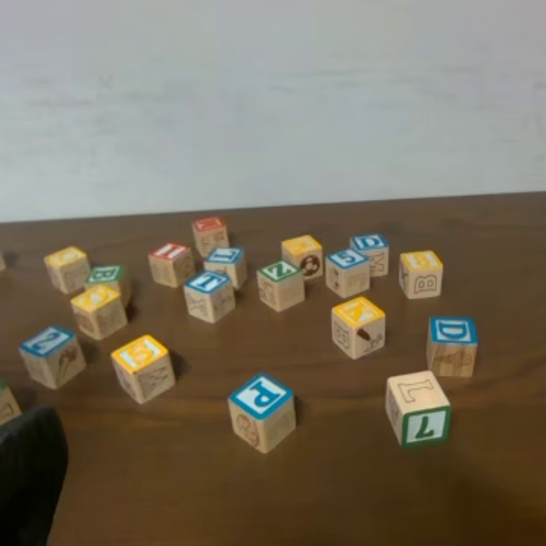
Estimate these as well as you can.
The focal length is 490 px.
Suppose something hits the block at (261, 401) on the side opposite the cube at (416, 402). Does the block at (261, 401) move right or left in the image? right
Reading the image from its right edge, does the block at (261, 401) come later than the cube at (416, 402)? yes
